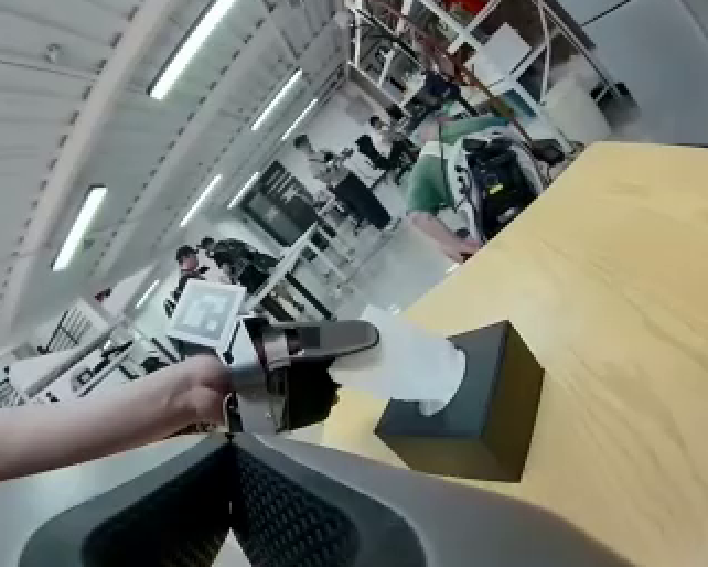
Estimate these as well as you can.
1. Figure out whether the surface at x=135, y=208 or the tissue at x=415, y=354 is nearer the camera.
The tissue at x=415, y=354
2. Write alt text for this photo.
A gripper pulls a white tissue from a dark box on a wooden table in a busy workshop.
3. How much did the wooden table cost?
The photo can't tell.
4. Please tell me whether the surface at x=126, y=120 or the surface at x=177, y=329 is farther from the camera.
The surface at x=126, y=120
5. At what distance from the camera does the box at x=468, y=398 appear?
26.9 cm
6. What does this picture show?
It is a tilted view of a large room with people in the background, where a gripper device near a person's bare arm holds a tissue coming out of a box on a light wood table.
